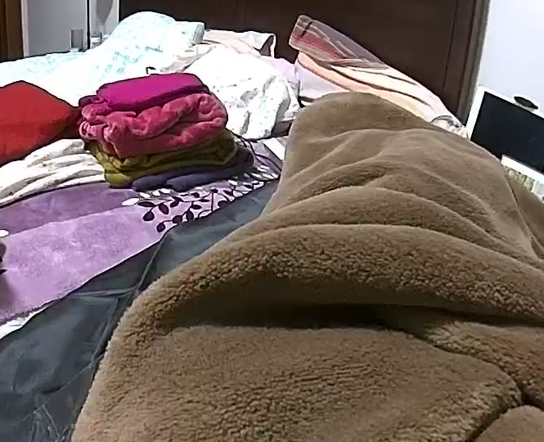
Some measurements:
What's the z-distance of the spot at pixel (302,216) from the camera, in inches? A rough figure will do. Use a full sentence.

Seen from the camera, the spot at pixel (302,216) lies at a depth of 7 inches.

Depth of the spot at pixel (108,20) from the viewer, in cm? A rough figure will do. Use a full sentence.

Looking through the camera, the spot at pixel (108,20) is about 238 centimeters away.

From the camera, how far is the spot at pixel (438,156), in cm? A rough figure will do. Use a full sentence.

The z-distance from the camera to the spot at pixel (438,156) is 28 centimeters.

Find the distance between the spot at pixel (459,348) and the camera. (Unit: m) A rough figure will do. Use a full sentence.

From the viewpoint of this photo, the spot at pixel (459,348) is 0.14 meters away.

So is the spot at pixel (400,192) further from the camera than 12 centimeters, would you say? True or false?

True

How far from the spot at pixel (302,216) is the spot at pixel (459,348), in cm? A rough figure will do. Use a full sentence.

The spot at pixel (459,348) and the spot at pixel (302,216) are 7 centimeters apart.

